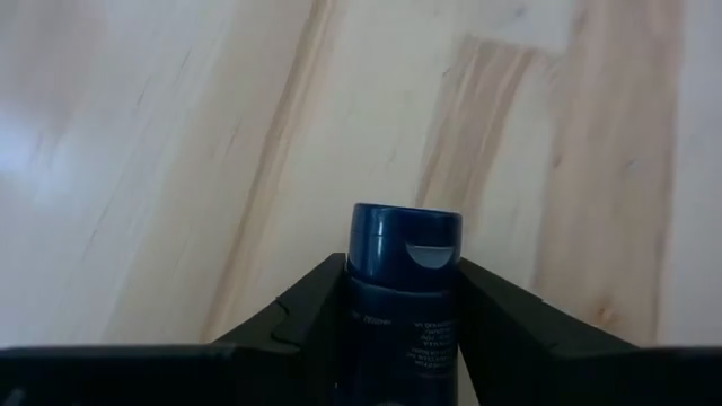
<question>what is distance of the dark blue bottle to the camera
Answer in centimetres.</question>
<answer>8.2</answer>
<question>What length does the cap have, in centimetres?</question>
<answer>2.7</answer>
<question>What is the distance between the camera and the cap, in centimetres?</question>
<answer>8.4</answer>
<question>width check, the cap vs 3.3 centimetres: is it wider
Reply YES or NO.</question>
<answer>NO.</answer>
